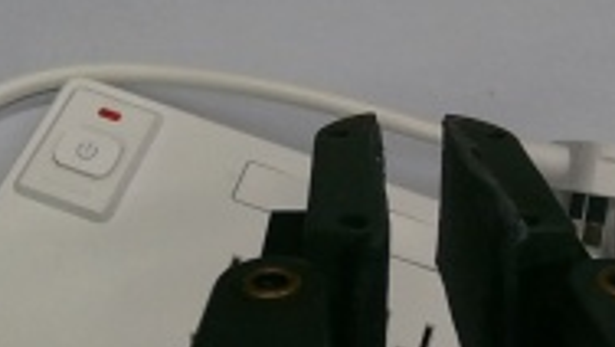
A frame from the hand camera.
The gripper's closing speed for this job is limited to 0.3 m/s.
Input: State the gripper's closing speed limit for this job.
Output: 0.3 m/s
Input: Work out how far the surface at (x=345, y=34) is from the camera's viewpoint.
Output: 27 cm
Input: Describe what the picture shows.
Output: Two dark gripper fingers are held over a white device with a power button and a small red mark, with a white cable running behind it on a grey surface.
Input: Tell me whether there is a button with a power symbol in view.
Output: Yes, there is.
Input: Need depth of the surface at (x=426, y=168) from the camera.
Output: 25 cm
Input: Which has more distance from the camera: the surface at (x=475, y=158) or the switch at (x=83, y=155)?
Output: the switch at (x=83, y=155)
